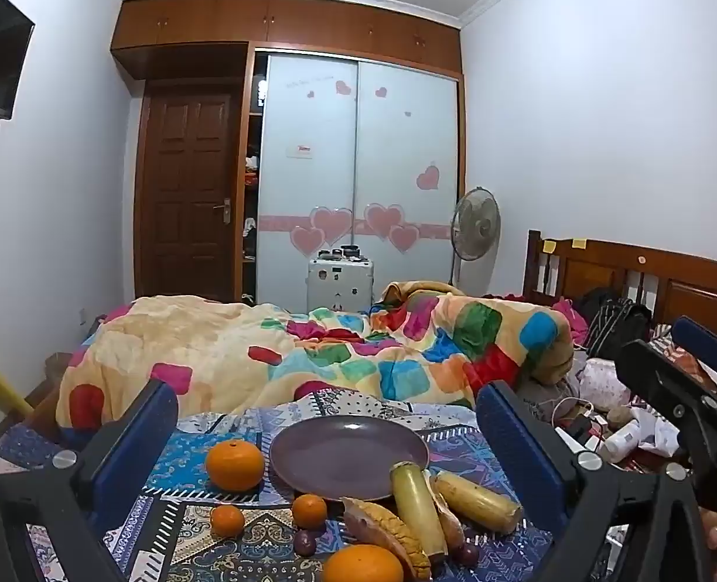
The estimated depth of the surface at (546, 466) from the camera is 0.07 m.
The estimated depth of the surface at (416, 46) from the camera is 2.17 m.
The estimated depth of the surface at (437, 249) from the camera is 2.48 m.
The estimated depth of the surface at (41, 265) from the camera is 1.25 m.
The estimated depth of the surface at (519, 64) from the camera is 1.69 m.
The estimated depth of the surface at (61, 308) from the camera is 1.47 m.
